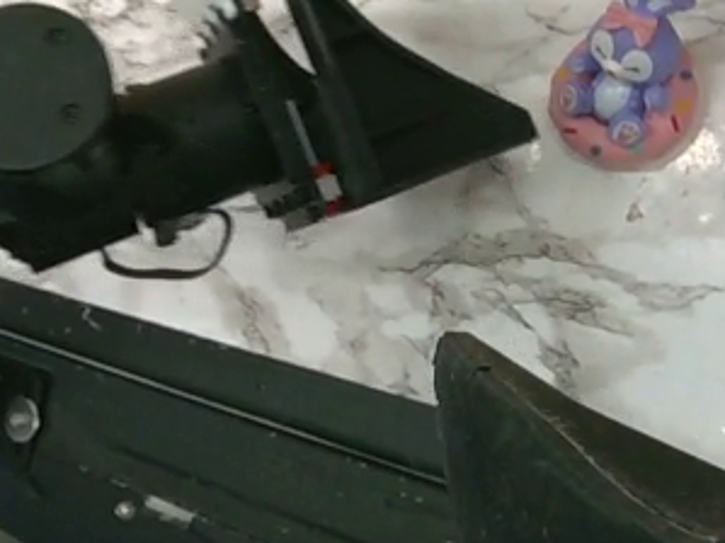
From where the picture was taken, the spot at (x=415, y=338) is about 49.3 centimetres away.
The picture puts the spot at (x=653, y=185) at a depth of 44.5 centimetres.
As far as I can tell, the spot at (x=30, y=95) is 27.8 centimetres from the camera.
Relative to the camera, the spot at (x=90, y=187) sits at a depth of 30.2 centimetres.
Seen from the camera, the spot at (x=214, y=374) lies at a depth of 55.2 centimetres.
